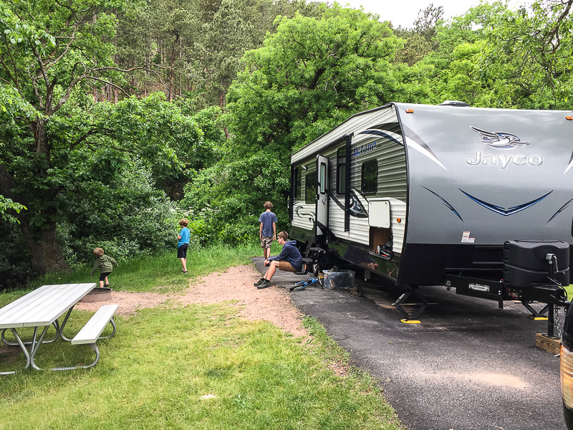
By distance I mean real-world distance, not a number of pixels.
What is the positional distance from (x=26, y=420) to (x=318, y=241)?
6.75 m

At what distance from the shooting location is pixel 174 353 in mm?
5168

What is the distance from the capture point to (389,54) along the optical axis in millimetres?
18703

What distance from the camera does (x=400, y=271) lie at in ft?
18.9

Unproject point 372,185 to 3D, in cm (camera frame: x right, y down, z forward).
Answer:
(130, -44, 680)

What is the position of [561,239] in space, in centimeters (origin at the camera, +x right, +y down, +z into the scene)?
(346, 31, 566)

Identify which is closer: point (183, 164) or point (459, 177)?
point (459, 177)

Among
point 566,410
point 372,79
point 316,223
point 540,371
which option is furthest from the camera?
point 372,79

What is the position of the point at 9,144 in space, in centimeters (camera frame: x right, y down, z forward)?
(-705, -180, 1143)

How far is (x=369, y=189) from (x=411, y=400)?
3.78 meters

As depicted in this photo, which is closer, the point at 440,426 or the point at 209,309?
the point at 440,426

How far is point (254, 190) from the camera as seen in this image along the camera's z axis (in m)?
18.4

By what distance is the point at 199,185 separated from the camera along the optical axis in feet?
69.5

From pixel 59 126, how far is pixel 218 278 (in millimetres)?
5553

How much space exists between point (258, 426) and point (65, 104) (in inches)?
468

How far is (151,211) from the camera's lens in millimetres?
15961

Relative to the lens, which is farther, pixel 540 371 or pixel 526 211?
pixel 526 211

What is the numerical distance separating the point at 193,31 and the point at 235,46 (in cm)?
369

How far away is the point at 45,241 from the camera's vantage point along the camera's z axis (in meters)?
12.5

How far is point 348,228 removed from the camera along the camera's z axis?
7.90 meters

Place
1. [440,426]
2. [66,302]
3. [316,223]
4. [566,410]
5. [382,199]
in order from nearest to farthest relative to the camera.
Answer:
1. [566,410]
2. [440,426]
3. [66,302]
4. [382,199]
5. [316,223]

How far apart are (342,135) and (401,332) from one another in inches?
153

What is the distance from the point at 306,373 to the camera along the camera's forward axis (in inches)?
172
